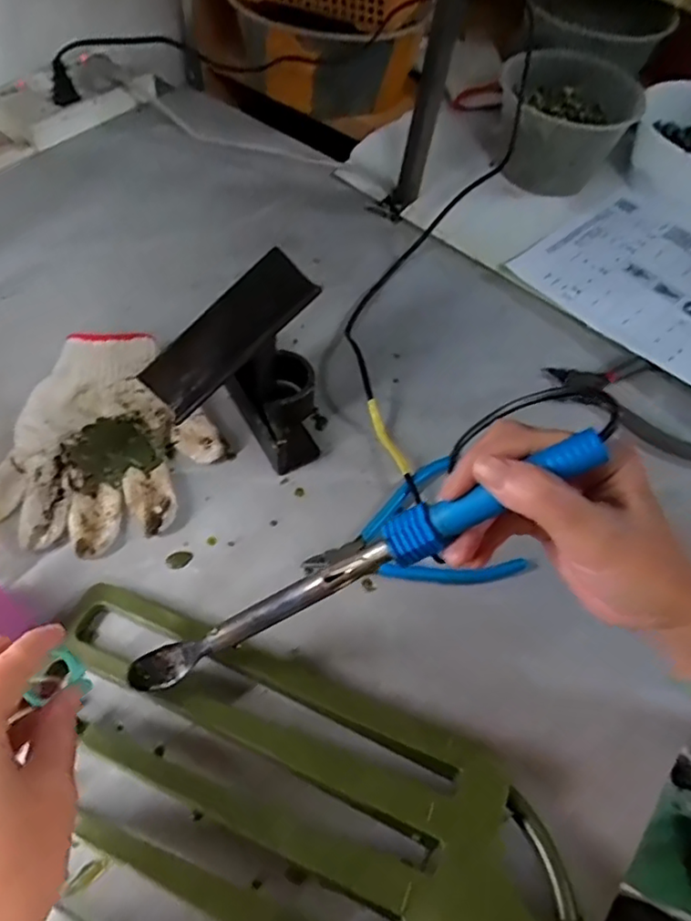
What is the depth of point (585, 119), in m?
0.648
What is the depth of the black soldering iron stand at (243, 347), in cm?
44.5
